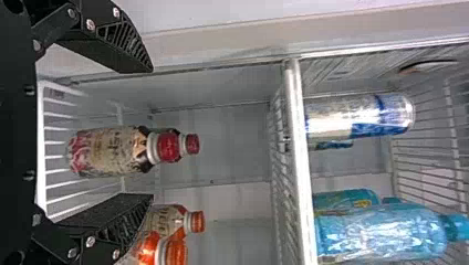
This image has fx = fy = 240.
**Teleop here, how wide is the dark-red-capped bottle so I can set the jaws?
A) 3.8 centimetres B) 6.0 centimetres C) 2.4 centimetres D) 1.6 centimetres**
B

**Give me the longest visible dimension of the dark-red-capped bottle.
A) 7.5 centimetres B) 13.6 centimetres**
B

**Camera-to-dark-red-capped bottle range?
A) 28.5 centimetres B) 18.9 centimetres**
A

